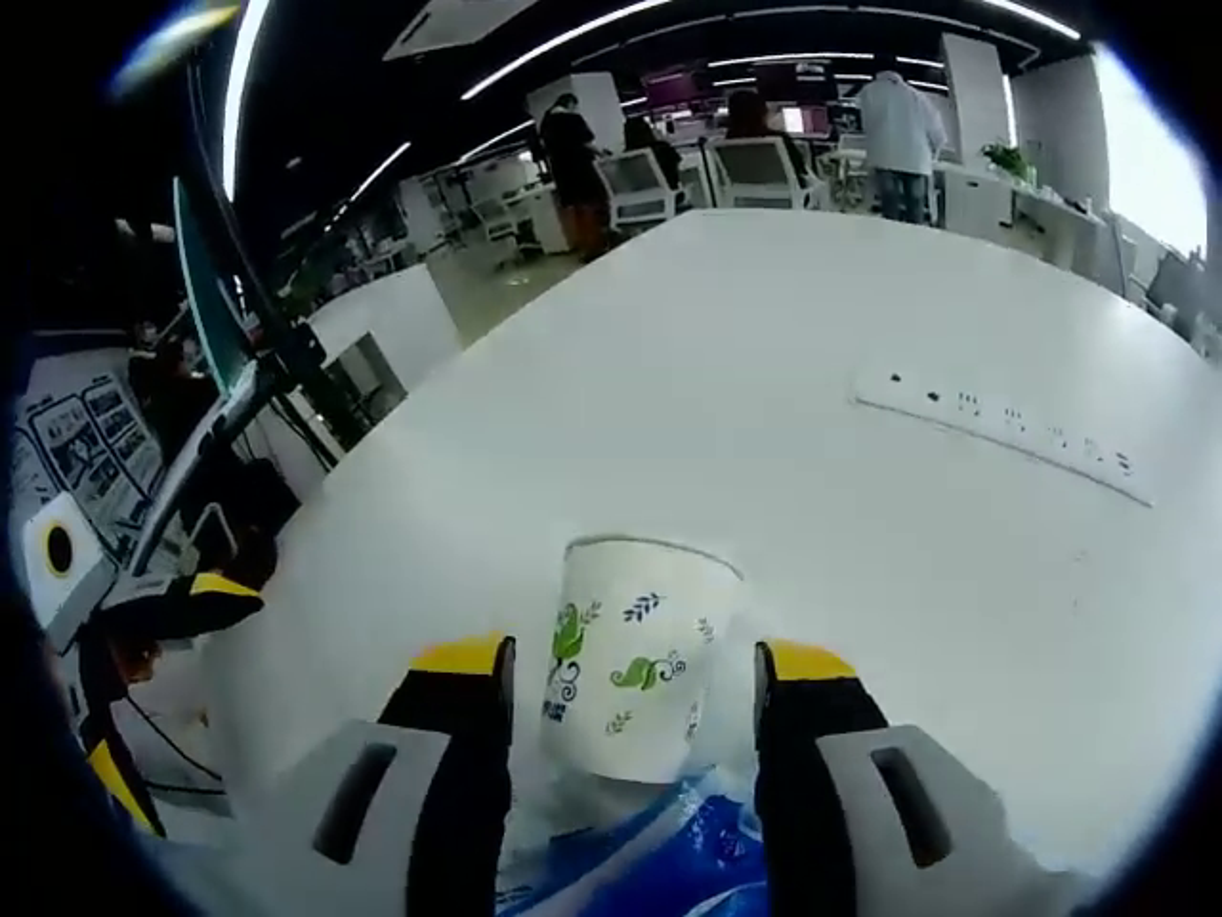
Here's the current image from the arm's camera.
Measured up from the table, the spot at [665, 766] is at 4cm.
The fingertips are 5cm off the table.
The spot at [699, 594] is 6cm above the table.
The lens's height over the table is 18cm.
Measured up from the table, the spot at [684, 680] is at 5cm.
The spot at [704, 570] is 6cm above the table.
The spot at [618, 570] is 6cm above the table.
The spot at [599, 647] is 6cm above the table.
